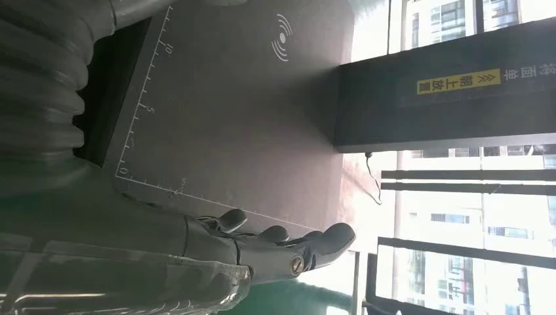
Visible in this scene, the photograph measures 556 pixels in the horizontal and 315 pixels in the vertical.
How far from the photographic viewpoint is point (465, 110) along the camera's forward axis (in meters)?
0.35

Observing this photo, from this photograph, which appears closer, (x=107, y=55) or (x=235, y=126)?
(x=107, y=55)

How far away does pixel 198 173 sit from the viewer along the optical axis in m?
0.22

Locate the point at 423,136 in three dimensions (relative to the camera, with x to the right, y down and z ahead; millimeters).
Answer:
(192, -32, 367)

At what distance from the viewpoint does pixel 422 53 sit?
39.6 cm

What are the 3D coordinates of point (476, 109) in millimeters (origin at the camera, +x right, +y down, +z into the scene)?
(243, -63, 341)

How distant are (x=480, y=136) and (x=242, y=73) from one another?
0.29 m

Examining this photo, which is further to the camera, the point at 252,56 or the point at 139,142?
the point at 252,56

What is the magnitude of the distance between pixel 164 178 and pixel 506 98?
380 mm

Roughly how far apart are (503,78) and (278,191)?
0.30 m

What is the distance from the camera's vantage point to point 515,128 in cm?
31.6

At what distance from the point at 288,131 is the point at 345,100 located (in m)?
0.16

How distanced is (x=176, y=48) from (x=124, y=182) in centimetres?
10.4

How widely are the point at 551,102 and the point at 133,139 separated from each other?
412mm

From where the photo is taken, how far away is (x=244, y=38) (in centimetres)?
27.2

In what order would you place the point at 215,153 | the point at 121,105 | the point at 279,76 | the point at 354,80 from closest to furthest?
the point at 121,105
the point at 215,153
the point at 279,76
the point at 354,80

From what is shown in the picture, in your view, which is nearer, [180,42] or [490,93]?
[180,42]

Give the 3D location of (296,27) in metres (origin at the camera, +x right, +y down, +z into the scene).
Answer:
(0.025, -0.171, 0.360)

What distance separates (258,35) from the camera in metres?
0.29

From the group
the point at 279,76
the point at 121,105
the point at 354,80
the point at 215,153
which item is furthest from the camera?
the point at 354,80

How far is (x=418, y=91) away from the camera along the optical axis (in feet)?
1.26

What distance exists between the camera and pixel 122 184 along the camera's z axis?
0.575 feet

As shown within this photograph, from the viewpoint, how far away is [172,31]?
0.671 feet
